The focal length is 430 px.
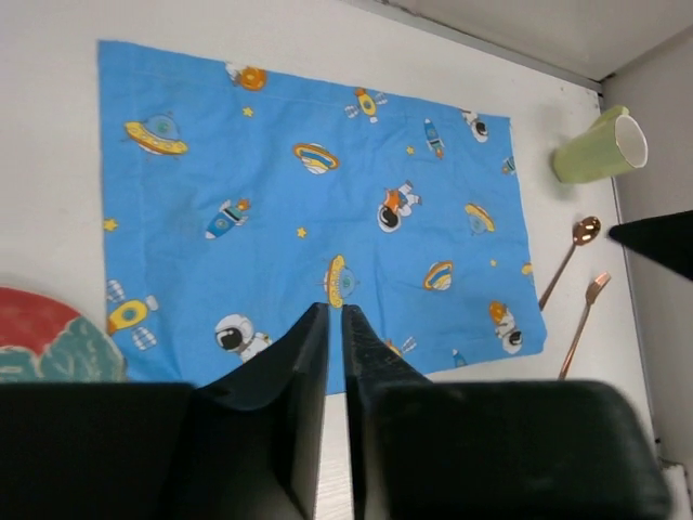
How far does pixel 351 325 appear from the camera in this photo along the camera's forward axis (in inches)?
4.64

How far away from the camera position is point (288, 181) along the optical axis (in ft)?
1.499

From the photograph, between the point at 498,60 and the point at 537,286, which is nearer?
the point at 537,286

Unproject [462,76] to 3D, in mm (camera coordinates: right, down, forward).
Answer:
(168, -281, 624)

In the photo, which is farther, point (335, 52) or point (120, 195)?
point (335, 52)

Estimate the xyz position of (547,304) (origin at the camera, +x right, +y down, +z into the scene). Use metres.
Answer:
(0.298, 0.058, 0.634)

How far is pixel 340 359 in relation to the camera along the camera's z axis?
453 millimetres

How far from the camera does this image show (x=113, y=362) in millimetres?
341

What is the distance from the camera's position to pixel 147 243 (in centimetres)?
38.1

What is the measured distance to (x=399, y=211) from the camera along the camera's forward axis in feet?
1.714

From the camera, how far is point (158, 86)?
40.8 centimetres

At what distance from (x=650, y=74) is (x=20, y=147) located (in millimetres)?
976

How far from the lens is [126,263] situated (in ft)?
1.213

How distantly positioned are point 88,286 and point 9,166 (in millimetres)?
114

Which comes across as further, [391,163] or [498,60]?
[498,60]

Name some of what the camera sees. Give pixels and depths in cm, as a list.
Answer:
- fork (585, 320): 67.4 cm
- mat (314, 206): 46.8 cm
- pale green cup (601, 150): 61.5 cm
- spoon (586, 230): 69.2 cm

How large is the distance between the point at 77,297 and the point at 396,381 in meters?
0.360

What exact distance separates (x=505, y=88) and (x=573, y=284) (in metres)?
0.330
